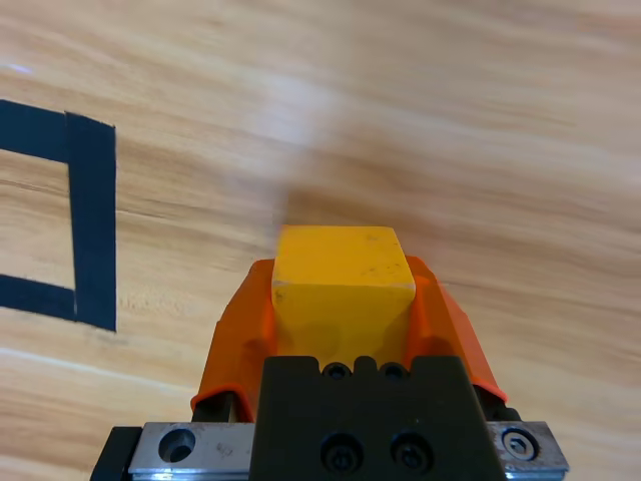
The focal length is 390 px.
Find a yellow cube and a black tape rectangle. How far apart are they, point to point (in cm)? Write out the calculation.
Yellow cube: pixel (343, 276), depth ≈ 11.6 cm
Black tape rectangle: pixel (89, 220), depth ≈ 16.9 cm
Gap in the image plane ≈ 10.9 cm
Depth gap = 16.9 - 11.6 = 5.3 cm
Straight-line distance = sqrt(gap in the image plane^2 + depth gap^2) = sqrt(10.9^2 + 5.3^2) = 12.1 cm
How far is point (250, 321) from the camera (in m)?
0.108
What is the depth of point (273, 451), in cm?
6.5
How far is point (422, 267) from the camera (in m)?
0.133
